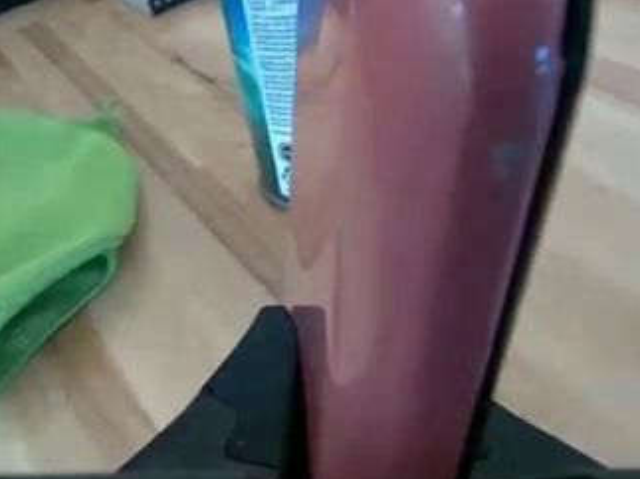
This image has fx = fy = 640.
Could you figure out which of point x=268, y=278 and point x=8, y=80 is farther away? Tell me briefly.
Answer:
Point x=8, y=80 is the farther one.
Please report the distance between the lens and point x=209, y=404. (in cm) Tell me briefly.
Answer:
I'd say 6.9 centimeters.
If you stretched a string from point x=635, y=165 straight to point x=167, y=420, how long would it be in cm? Tell me briefly.
Answer:
I'd say 23.6 centimeters.
What's the range from the camera to point x=635, y=165 in cm? Tell me briefly.
Answer:
That's 30.8 centimeters.
From where this photo was taken, how far away is point x=167, y=420 in cm? Tell me briefly.
Answer:
The camera is 23.8 centimeters from point x=167, y=420.
what's the gap in depth from point x=343, y=436 to point x=609, y=169
(in cm) Tell me briefly.
Answer:
Something like 25.1 centimeters.
how far is point x=609, y=169 from point x=268, y=278 in real life
(in cm) Tell me briefly.
Answer:
approx 16.5 centimeters
Distance of point x=209, y=404 relative to point x=343, y=436 in cm? Tell me briefly.
Answer:
1.8 centimeters
